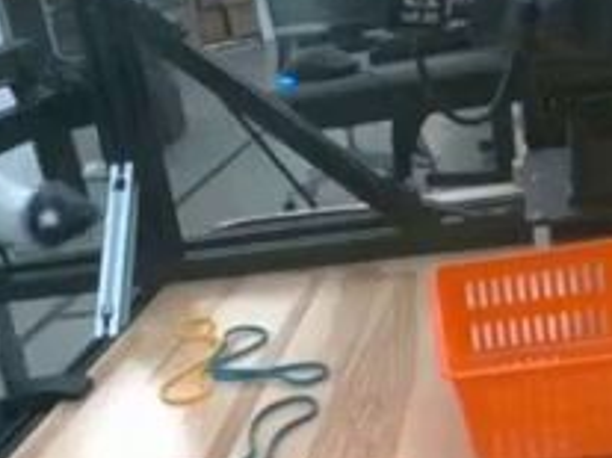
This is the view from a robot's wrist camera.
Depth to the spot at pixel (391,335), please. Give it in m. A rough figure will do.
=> Around 0.62 meters.
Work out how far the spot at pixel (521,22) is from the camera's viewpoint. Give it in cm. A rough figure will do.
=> Around 53 centimeters.
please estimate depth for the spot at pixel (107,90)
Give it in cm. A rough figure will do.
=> Around 77 centimeters.
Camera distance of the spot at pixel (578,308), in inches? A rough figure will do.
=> Around 22 inches.
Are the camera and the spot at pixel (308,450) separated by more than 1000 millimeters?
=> Nope.
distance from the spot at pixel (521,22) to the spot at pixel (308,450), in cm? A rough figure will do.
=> Around 25 centimeters.
